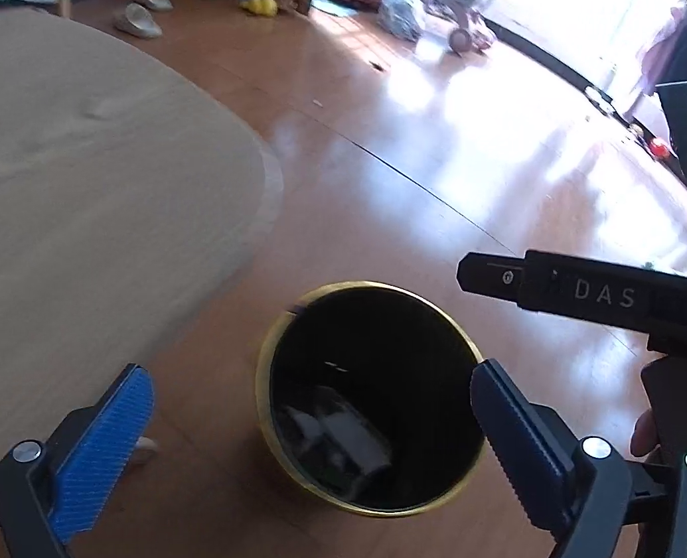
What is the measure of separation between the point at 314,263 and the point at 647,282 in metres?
0.678

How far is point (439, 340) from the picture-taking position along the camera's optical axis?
0.466 meters

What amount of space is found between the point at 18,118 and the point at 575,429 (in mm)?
976

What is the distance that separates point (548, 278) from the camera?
0.126 meters

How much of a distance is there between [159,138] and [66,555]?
0.230 m

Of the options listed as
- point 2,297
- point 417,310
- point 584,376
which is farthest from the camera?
point 584,376

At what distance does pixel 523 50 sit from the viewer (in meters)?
2.496

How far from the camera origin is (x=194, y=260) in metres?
0.178

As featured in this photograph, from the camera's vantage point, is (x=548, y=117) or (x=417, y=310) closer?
(x=417, y=310)

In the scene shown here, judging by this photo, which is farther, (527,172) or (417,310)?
(527,172)

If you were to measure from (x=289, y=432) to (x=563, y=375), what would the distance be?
61.9cm

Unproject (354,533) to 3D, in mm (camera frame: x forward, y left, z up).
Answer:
(505, -24, -365)

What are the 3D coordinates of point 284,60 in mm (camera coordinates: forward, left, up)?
(1248, 192, 750)

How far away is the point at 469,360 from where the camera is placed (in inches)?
17.15

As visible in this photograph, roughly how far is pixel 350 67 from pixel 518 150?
2.261 ft

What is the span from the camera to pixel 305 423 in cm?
53.7

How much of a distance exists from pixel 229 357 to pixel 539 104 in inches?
78.10

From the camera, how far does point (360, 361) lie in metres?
0.558

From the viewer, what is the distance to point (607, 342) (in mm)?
903

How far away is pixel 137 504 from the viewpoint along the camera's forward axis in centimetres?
43.7

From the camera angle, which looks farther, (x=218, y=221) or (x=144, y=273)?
(x=218, y=221)

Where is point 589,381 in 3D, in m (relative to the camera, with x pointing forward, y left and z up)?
(0.805, -0.573, -0.243)

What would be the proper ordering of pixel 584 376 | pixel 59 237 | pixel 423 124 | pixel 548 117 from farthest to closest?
pixel 548 117 > pixel 423 124 > pixel 584 376 > pixel 59 237
